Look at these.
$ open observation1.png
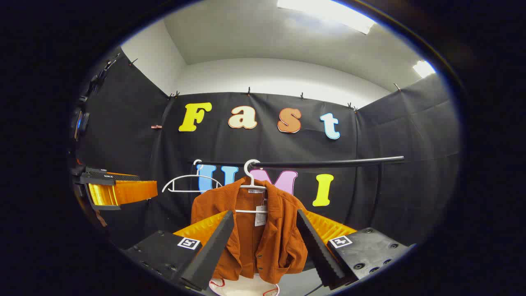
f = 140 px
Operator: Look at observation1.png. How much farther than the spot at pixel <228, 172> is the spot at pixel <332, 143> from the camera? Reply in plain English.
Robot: Estimated 6.2 inches.
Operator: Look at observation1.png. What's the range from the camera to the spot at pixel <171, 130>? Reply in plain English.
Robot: It's roughly 36.6 inches from the lens.
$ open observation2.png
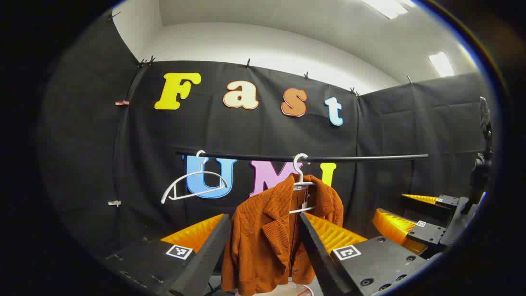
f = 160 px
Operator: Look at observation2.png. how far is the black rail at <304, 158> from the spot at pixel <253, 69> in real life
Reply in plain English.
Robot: About 37.3 inches, straight-line.
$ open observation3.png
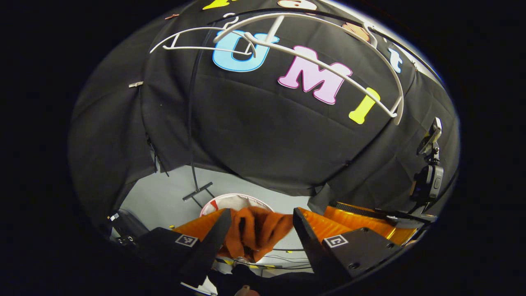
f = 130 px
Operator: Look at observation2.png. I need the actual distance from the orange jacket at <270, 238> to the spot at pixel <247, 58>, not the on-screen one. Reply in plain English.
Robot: Close to 53.0 inches.
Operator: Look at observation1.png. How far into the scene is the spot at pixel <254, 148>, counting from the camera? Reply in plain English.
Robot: About 38.3 inches.
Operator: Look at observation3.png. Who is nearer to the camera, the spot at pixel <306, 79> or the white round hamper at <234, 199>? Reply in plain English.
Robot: The spot at pixel <306, 79>, by the look of it.
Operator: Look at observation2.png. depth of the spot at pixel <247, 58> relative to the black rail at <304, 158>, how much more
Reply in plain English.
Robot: The gap is 25.6 inches.
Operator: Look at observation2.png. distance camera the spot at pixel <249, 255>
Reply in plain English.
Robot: Its depth is about 13.4 inches.
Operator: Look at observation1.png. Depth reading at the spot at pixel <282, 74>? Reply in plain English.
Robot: The spot at pixel <282, 74> sits about 63.6 inches away.
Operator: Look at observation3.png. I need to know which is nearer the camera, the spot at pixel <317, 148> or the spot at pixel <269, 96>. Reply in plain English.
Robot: The spot at pixel <269, 96> is closest.
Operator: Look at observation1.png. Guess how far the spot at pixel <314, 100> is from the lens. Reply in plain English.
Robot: The camera is 46.8 inches from the spot at pixel <314, 100>.
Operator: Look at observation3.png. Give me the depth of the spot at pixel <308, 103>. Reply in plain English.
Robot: Somewhere near 21.1 inches.
